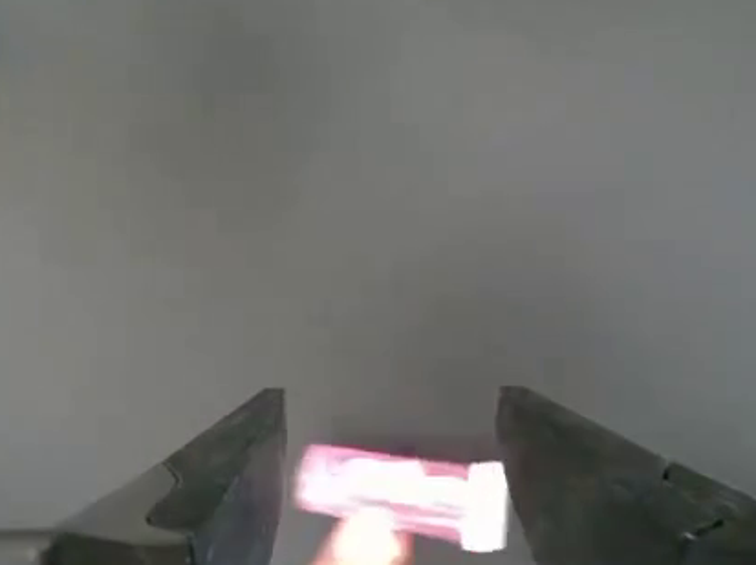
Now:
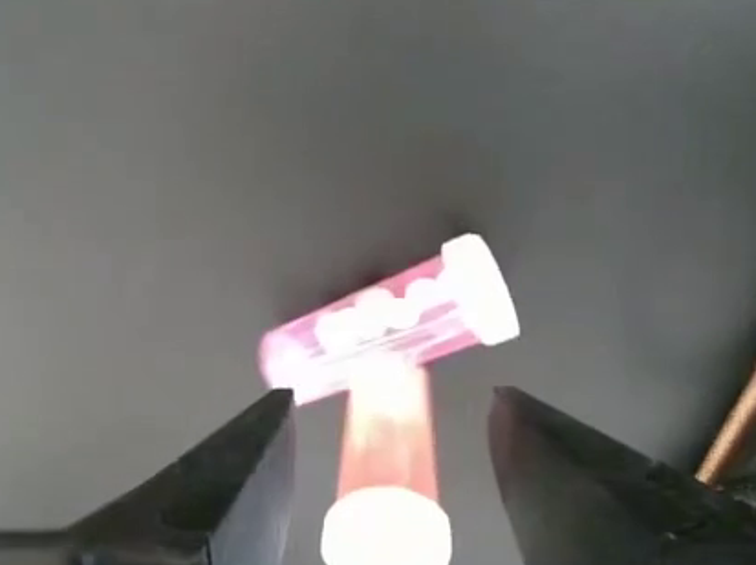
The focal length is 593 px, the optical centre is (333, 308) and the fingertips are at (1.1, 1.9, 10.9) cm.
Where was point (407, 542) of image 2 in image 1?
out of view
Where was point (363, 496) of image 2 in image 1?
out of view
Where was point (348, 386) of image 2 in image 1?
[347, 516]
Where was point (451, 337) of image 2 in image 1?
[440, 524]
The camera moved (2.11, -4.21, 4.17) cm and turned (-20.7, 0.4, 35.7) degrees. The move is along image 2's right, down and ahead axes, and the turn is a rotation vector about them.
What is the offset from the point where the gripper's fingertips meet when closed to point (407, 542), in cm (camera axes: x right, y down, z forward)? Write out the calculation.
Match in image 1: out of view, so can't triangulate
Depth by eye ≈ 12.2 cm
Right of the camera = (x - centre x) · depth / focal length = (407 - 333) · 12.2 / 593 = 1.5 cm
Down from the camera = (y - centre y) · depth / focal length = (542 - 308) · 12.2 / 593 = 4.8 cm
Offset = (right, down, depth) - fingertips = (1.5, 4.8, 12.2) - (1.1, 1.9, 10.9) = (0.4, 2.9, 1.3) cm
Is that point where the fingertips would close? no
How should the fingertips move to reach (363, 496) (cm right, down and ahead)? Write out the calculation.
Match in image 1: out of view, so can't triangulate
Depth by eye ≈ 12.4 cm
Right of the camera = (x - centre x) · depth / focal length = (363 - 333) · 12.4 / 593 = 0.6 cm
Down from the camera = (y - centre y) · depth / focal length = (496 - 308) · 12.4 / 593 = 3.9 cm
Offset = (right, down, depth) - fingertips = (0.6, 3.9, 12.4) - (1.1, 1.9, 10.9) = (-0.5, 2.0, 1.5) cm
Is that point where the fingertips would close? no
